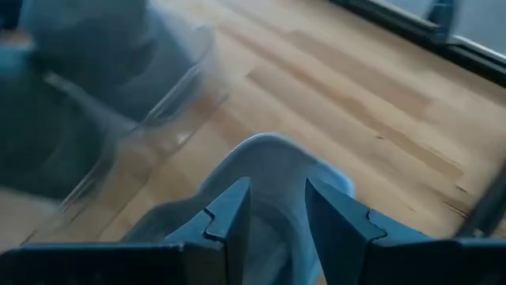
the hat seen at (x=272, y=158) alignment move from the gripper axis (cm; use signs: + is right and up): 0.7, -7.5
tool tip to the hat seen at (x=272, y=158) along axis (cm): 19.3
